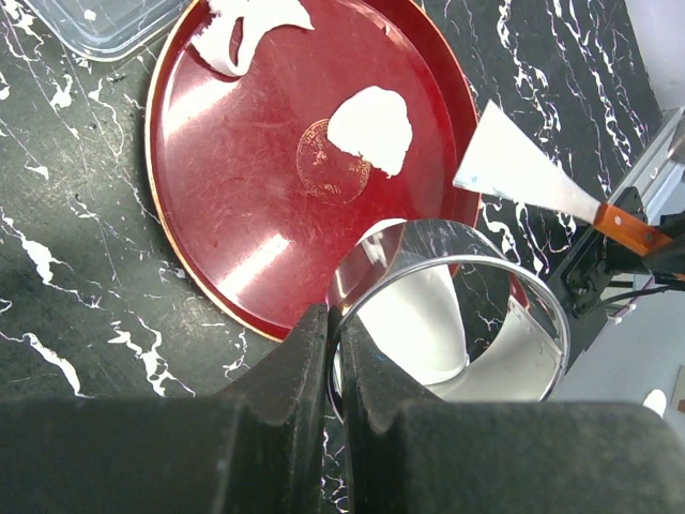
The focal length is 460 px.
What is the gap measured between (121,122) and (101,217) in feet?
0.209

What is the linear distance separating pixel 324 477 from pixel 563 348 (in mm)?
305

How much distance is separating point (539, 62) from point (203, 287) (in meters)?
0.451

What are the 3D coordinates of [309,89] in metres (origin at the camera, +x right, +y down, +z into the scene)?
(-0.026, -0.133, 0.367)

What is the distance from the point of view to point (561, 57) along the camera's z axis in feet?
1.793

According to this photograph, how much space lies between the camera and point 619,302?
63.6cm

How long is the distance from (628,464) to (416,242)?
0.329ft

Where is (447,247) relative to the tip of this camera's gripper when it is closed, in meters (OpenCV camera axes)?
(0.032, -0.022, -0.022)

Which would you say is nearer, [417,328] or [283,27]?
[417,328]

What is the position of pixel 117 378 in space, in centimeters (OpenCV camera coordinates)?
(-15.0, 8.1, 30.6)

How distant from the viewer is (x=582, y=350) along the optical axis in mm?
597

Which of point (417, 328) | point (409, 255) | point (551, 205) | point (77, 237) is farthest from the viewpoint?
point (551, 205)

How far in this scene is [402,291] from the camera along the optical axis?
0.504 ft

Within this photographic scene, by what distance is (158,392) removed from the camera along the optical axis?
12.61 inches

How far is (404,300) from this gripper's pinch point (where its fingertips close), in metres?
0.025

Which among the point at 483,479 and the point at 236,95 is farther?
the point at 236,95

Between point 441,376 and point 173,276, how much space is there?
0.225 metres

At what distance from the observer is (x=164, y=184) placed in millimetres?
309

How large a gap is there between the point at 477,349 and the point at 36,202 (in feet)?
0.880

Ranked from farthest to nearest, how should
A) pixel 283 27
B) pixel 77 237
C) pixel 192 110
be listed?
pixel 283 27 → pixel 192 110 → pixel 77 237

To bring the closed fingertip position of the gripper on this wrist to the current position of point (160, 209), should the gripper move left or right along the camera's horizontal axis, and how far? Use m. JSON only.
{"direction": "left", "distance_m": 0.112}

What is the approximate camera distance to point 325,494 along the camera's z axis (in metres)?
0.397

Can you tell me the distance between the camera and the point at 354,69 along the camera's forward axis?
15.32 inches

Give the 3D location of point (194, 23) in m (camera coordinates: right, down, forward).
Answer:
(-0.100, -0.157, 0.310)

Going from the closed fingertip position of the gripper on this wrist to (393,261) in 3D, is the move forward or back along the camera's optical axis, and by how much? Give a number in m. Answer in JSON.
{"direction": "back", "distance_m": 0.027}

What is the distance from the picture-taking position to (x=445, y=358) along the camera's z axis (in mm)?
160

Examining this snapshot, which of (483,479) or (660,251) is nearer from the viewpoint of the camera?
(483,479)
